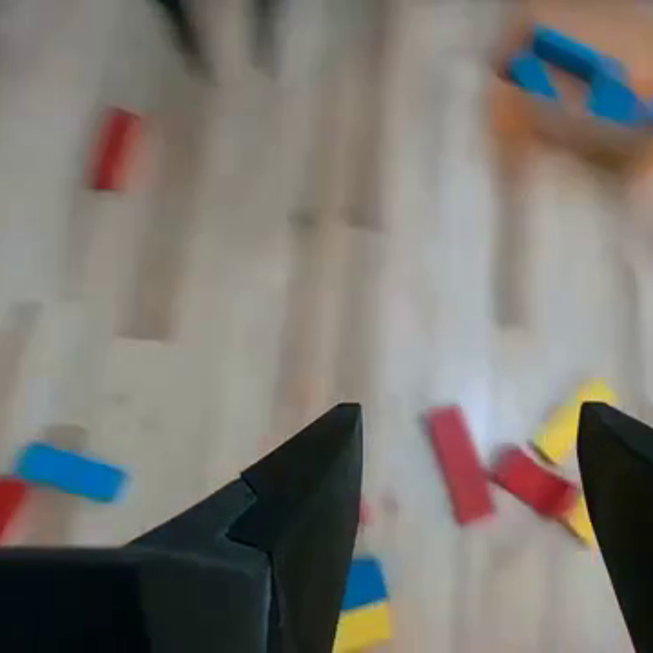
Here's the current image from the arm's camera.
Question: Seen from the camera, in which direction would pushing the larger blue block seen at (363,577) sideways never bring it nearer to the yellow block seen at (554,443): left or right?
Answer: left

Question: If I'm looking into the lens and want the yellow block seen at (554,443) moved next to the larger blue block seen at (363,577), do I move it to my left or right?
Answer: right

